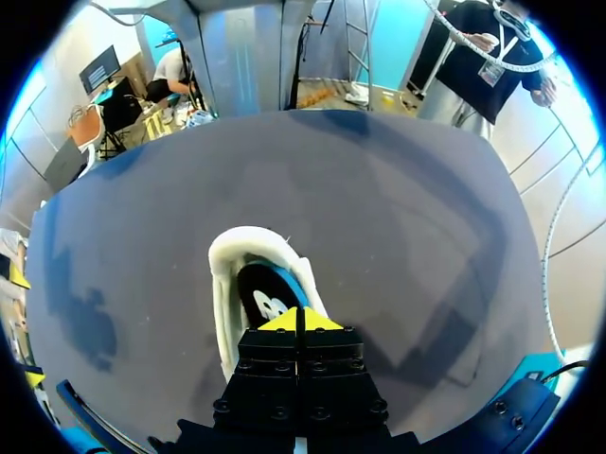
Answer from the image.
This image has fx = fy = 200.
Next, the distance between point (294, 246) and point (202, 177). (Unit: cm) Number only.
16
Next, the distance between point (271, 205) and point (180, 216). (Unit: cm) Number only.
12
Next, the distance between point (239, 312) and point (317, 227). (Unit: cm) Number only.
14
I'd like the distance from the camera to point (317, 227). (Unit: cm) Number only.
24
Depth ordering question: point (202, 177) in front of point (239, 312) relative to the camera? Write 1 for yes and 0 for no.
0
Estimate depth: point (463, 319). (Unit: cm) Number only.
20
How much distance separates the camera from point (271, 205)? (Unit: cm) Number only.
24
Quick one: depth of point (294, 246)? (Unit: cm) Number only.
22
